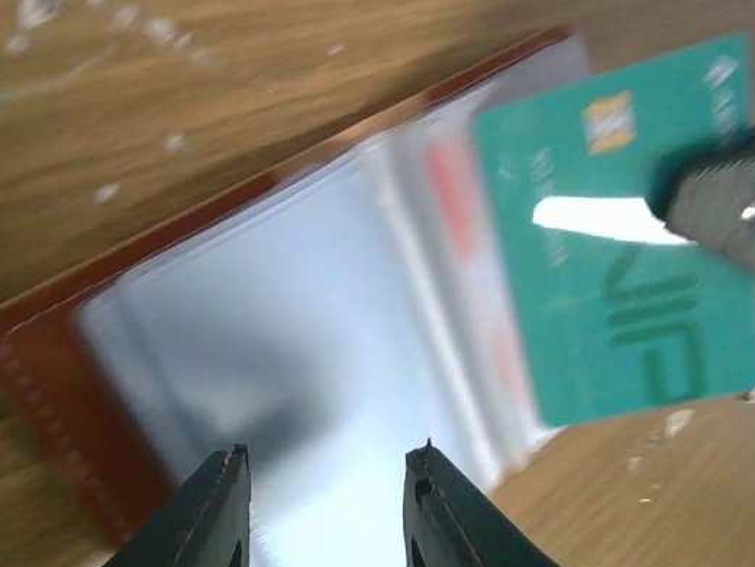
Determine the lateral and vertical displacement of the end effector required to align it with the teal credit card at pixel column 638, row 319 in the end effector's frame. Report lengths in cm.
Slide 8cm to the right and 1cm up.
how far in front of the tool tip is the teal credit card at pixel column 638, row 319, along the approach
Report lengths in cm.
About 5cm.
